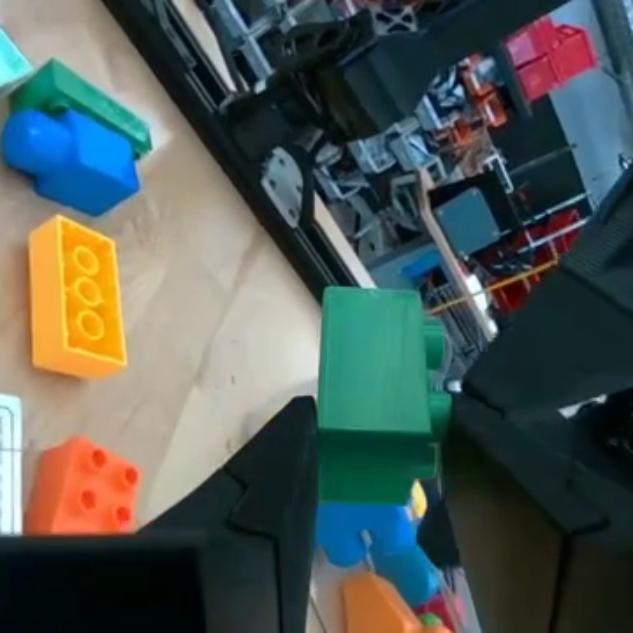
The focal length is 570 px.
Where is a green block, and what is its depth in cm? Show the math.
Pixel: (55, 90)
Edges: (25, 82), (148, 127)
Size in the image = √((148 − 25)² + (127 − 82)²) = 131 px
True size ≈ 6.6 cm
Depth = focal length × true size ÷ size in the image = 570 × 6.6 ÷ 131 = 28.7 cm
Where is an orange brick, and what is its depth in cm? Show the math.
Pixel: (85, 486)
Edges: (34, 485), (138, 485)
Size in the image = 138 − 34 = 104 px
True size ≈ 3.6 cm
Depth = focal length × true size ÷ size in the image = 570 × 3.6 ÷ 104 = 19.7 cm
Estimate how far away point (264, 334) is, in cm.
41.4
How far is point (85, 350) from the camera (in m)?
0.233
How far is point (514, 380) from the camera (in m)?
0.108
